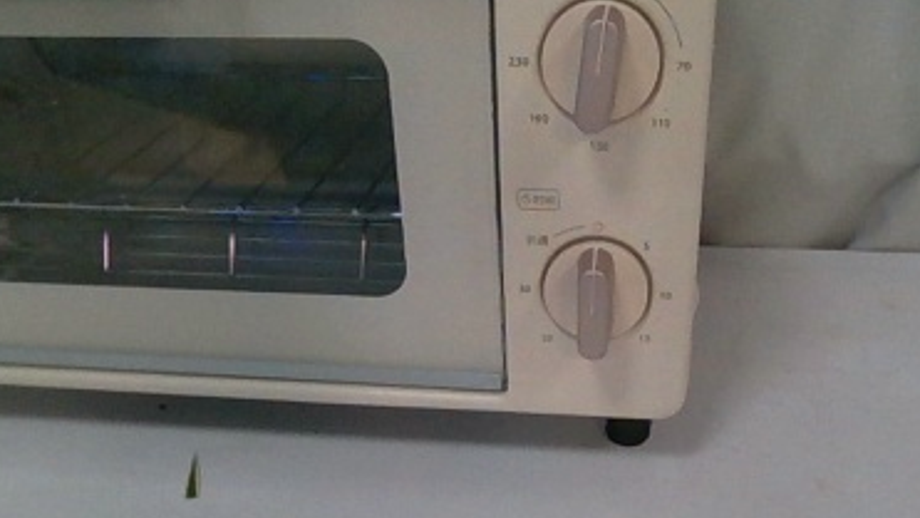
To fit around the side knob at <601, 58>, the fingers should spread 4 cm.
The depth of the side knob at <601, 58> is 28 cm.
